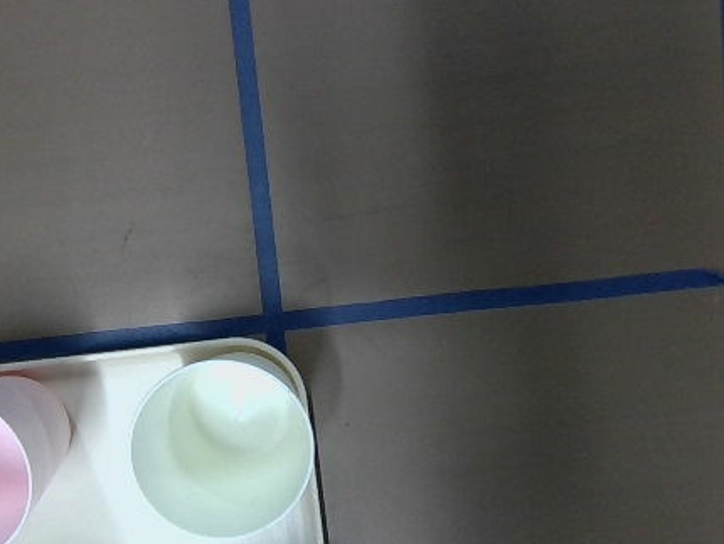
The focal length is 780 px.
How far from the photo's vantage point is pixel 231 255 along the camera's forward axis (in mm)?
391

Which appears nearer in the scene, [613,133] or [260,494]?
[260,494]

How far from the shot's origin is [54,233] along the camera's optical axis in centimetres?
38.5

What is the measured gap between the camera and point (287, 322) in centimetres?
39.6

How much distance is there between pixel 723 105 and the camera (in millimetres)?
400

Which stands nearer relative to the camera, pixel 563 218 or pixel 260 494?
pixel 260 494

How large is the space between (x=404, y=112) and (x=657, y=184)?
13.2cm

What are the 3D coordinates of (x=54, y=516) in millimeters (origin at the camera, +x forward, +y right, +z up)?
(393, -160, -127)

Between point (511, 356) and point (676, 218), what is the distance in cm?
10.7

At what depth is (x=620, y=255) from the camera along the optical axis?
0.402m

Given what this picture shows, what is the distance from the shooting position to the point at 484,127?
1.294 ft

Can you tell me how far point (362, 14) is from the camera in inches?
15.26

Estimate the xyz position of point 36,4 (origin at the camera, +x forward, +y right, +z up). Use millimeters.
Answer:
(378, -159, 131)

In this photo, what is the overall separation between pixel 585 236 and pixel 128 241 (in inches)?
9.05

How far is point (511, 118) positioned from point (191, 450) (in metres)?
0.230

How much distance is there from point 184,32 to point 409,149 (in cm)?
12.4

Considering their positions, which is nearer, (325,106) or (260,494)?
(260,494)

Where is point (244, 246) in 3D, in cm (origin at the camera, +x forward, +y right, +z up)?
(39.1, -5.9, 1.3)

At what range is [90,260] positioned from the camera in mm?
387

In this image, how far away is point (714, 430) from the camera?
1.348 feet

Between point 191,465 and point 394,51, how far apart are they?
0.745 ft
